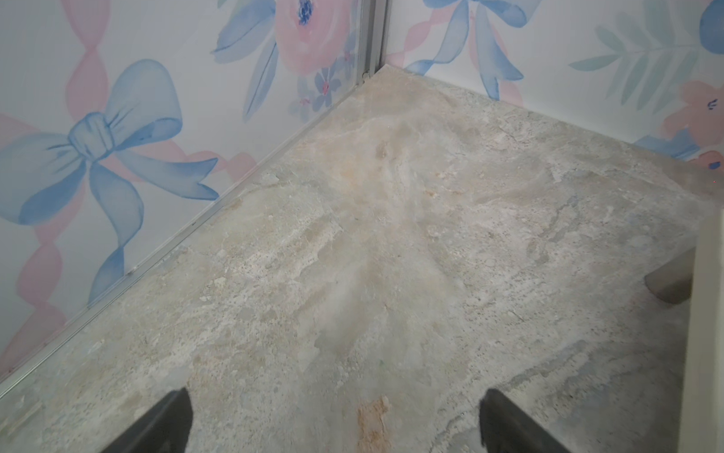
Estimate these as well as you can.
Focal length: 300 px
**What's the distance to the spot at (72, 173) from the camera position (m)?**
About 0.194 m

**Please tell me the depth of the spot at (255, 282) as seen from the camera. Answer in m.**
About 0.224 m

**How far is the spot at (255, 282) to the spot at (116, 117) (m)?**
About 0.152 m

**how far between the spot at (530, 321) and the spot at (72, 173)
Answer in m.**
About 0.340 m

